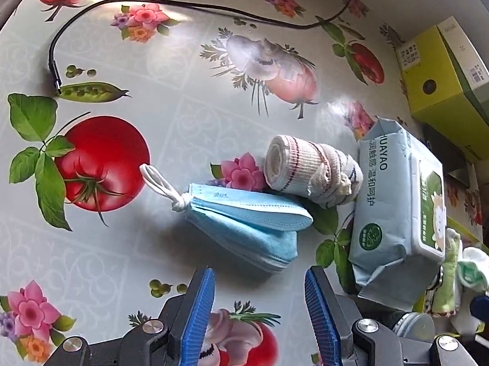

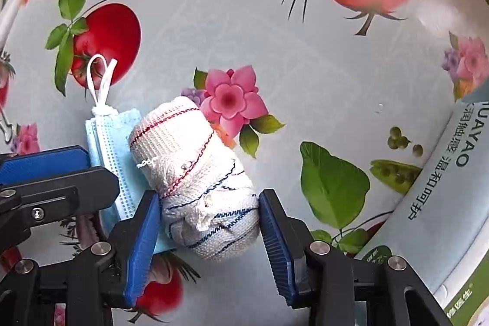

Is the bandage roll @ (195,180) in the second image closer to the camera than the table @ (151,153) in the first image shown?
Yes
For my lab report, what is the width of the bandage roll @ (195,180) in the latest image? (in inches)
Approximately 1.5 in
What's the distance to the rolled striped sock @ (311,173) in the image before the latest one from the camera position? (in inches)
Approximately 7.7 in
